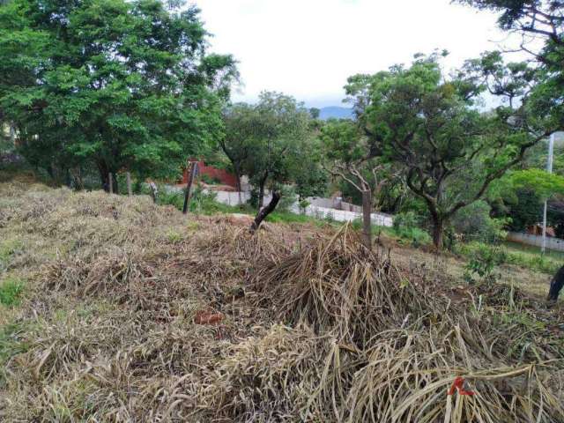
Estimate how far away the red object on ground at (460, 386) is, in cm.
175.8
